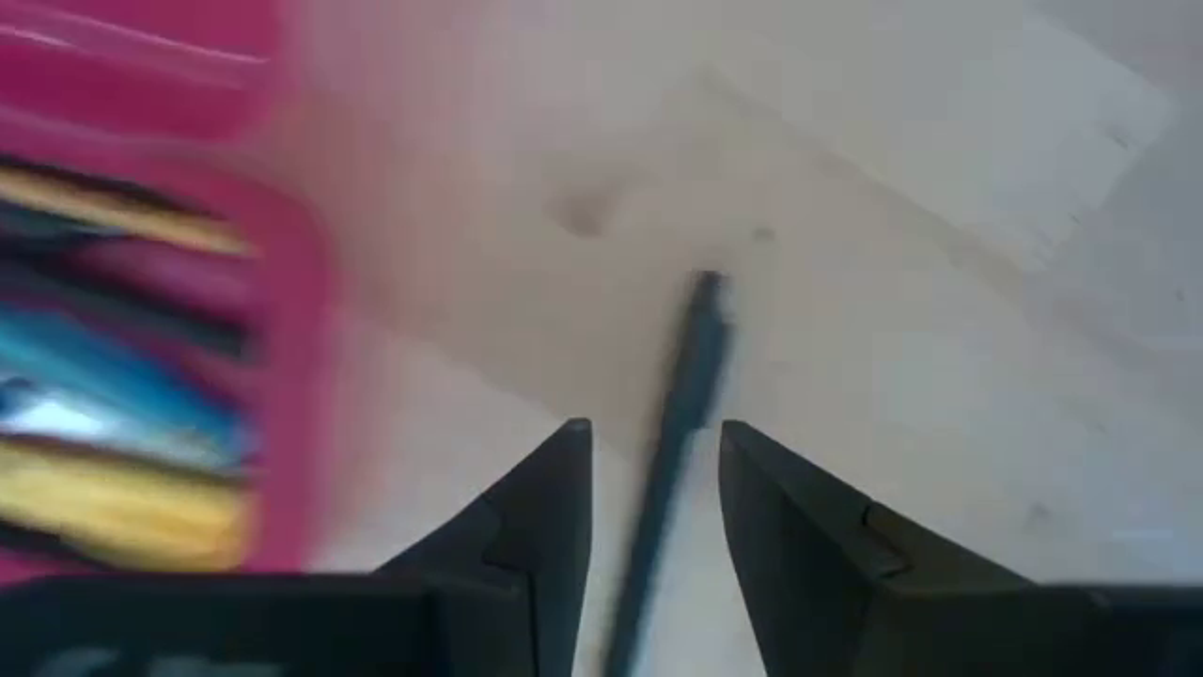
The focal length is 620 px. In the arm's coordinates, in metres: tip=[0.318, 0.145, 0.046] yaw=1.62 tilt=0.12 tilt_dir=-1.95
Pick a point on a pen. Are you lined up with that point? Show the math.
Pen: pixel (681, 384)
Going straight down, the gripper lands at: (662, 345)
Gap right in the picture: about 0.006 m
Gap up in the picture: about -0.010 m
Picture right, in the arm's axes = (cos(yaw), sin(yaw)) = (cos(1.62), sin(1.62)) = (-0.049, 0.999)
Picture up, in the arm's axes = (-sin(yaw), cos(yaw)) = (-0.999, -0.049)
Move = gap right * picture right + gap up * picture up = 0.006 * (-0.049, 0.999) + (-0.010) * (-0.999, -0.049) = (0.010, 0.006) m
Target = tip + move = (0.318, 0.145) + (0.010, 0.006) = (0.328, 0.151) m
Distance to move = sqrt(0.010^2 + 0.006^2) = 0.012 m
Lined up (within 0.02 m)? 0.012 < 0.02, so yes
